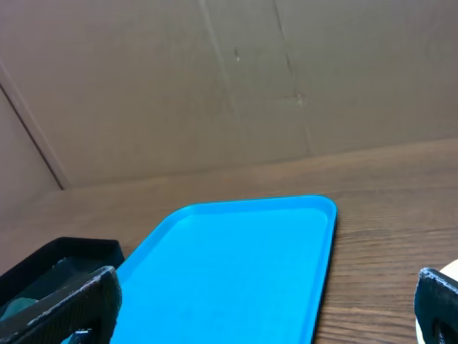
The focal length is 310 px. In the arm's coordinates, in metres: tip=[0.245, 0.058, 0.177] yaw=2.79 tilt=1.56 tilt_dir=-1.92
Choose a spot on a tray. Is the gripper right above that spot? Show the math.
Tray: pixel (223, 273)
Spot straight below the gripper: below the picture
Offset right in the picture: about -0.110 m
Offset up in the picture: about 0.226 m
Picture right, in the arm's axes = (cos(yaw), sin(yaw)) = (cos(2.79), sin(2.79)) = (-0.939, 0.344)
Picture up, in the arm's axes = (-sin(yaw), cos(yaw)) = (-0.344, -0.939)
Move = offset right * picture right + offset up * picture up = -0.110 * (-0.939, 0.344) + 0.226 * (-0.344, -0.939) = (0.026, -0.250) m
Goal = tip + move = (0.245, 0.058) + (0.026, -0.250) = (0.271, -0.192) m
Length of the move = sqrt(0.026^2 + (-0.250)^2) = 0.251 m
Lined up (within 0.02 m)? 0.251 >= 0.02, so no
